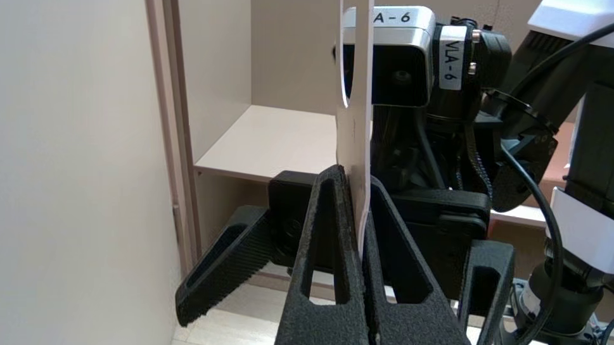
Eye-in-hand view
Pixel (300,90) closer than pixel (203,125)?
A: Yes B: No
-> B
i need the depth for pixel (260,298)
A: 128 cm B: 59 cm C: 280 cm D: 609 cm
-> A
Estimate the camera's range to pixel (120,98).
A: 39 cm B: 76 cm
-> B
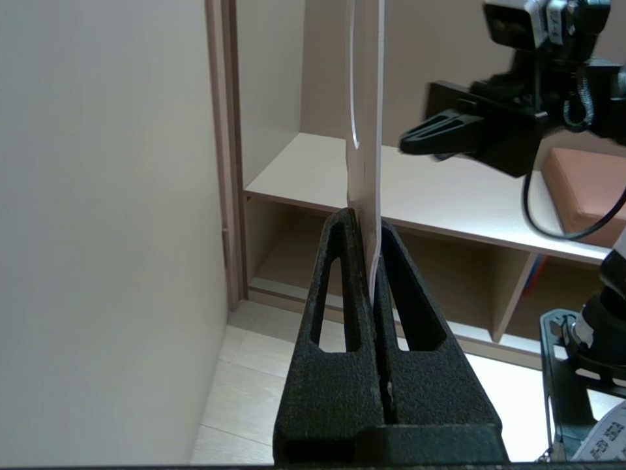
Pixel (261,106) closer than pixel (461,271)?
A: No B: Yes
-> B
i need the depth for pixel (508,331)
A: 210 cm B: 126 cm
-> B
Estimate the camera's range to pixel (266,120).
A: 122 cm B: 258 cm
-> A
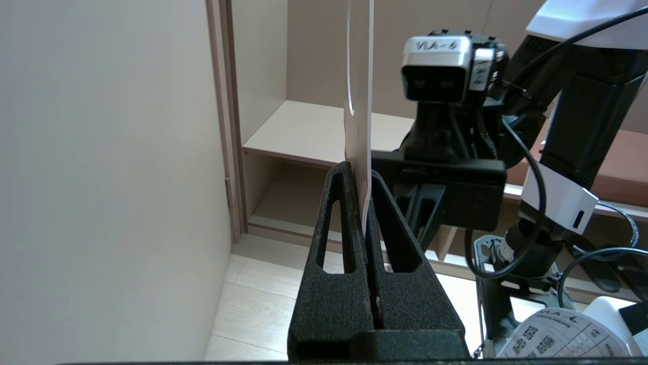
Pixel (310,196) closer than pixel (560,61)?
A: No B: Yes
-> A
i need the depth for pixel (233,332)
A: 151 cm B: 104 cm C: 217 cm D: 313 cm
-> B
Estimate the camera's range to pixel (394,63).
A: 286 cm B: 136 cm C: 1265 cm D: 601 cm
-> B
